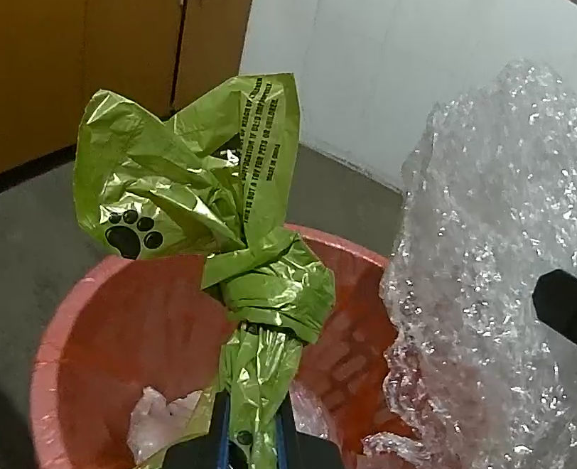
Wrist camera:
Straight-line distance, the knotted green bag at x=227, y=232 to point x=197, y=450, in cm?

It's about 6 centimetres.

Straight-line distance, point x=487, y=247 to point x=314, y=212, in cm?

It's about 119 centimetres.

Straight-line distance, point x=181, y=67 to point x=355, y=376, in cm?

It's about 137 centimetres.

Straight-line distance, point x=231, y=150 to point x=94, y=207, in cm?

It's about 4 centimetres.

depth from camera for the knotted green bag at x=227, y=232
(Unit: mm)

It's about 114 millimetres away.

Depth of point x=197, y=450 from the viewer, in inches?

3 inches, roughly.

